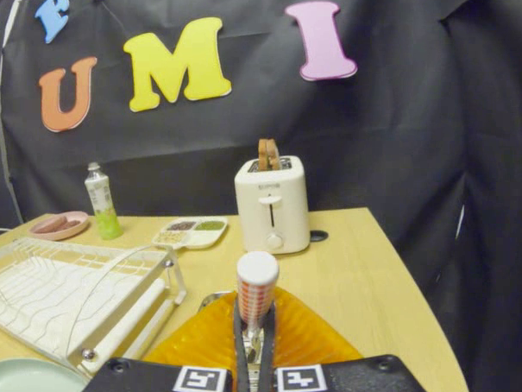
width across the white toaster	0.116 m
more distant of the green bottle / the white toaster	the green bottle
